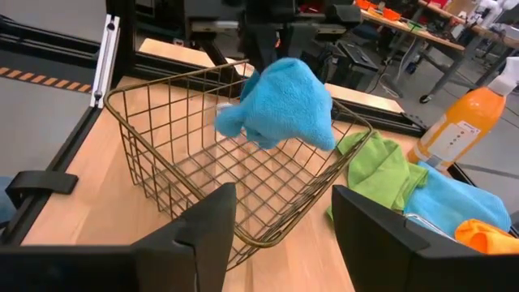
Poking the orange towel at [482, 236] so it moves toward the image's vertical centre line: left or right side? Format: JSON

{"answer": "right"}

If the photo were flipped horizontally, which side would the orange towel at [482, 236] be on, right or left? Format: JSON

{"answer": "left"}

